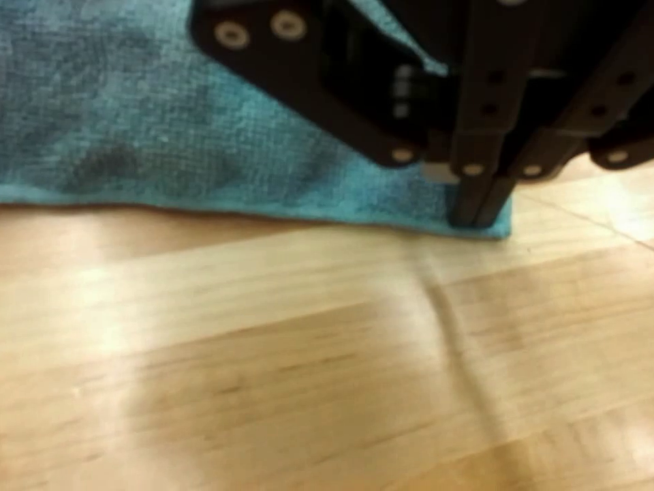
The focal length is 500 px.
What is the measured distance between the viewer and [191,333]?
0.481ft

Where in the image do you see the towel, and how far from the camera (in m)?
[154, 123], 0.149 m

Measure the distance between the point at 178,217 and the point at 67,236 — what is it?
0.102 ft

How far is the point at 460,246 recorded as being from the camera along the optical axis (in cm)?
15.5

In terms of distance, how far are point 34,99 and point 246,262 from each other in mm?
74

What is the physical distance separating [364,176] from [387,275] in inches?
1.23

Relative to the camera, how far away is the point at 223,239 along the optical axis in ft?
0.501

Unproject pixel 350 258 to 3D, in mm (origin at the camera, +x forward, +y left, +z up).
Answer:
(153, -7, -4)

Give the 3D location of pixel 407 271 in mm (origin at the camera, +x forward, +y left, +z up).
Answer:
(153, -25, -8)

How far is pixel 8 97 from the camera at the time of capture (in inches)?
5.77

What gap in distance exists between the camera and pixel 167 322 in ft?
0.482

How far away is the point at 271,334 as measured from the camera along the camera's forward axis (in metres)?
0.147

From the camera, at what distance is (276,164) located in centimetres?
15.1

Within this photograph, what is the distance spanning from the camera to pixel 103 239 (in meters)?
0.151

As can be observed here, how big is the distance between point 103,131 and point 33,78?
0.023 metres
